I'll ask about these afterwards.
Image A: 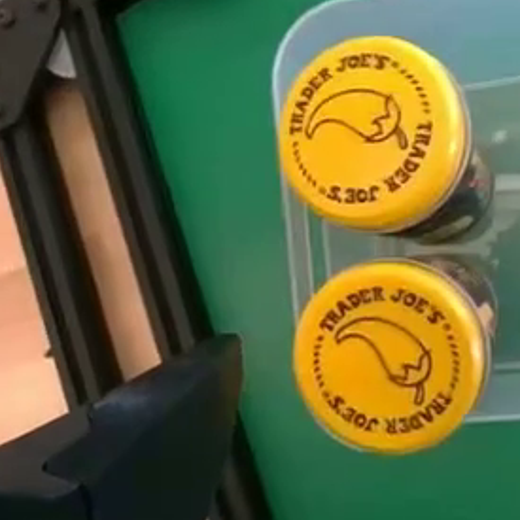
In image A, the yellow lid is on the right.
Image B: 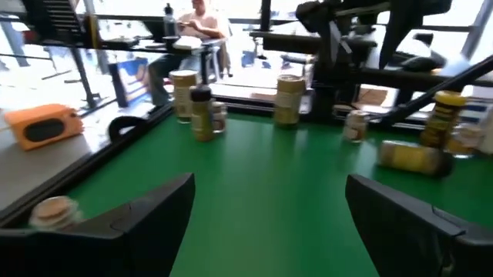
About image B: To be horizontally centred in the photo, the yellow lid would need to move left.
